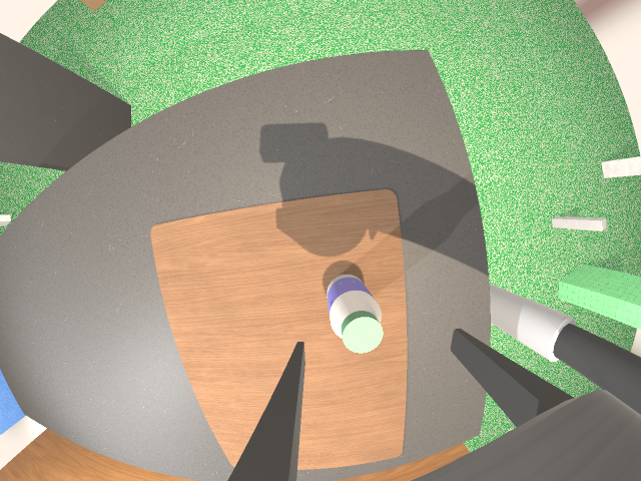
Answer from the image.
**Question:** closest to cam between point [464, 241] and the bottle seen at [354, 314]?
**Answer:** the bottle seen at [354, 314]

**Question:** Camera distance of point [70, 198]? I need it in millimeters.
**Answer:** 265mm

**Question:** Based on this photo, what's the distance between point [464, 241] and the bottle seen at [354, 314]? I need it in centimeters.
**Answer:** 19.2cm

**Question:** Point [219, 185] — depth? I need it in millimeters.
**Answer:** 270mm

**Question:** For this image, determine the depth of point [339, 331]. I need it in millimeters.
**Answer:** 192mm

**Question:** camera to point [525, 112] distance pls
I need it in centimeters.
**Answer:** 115.8cm

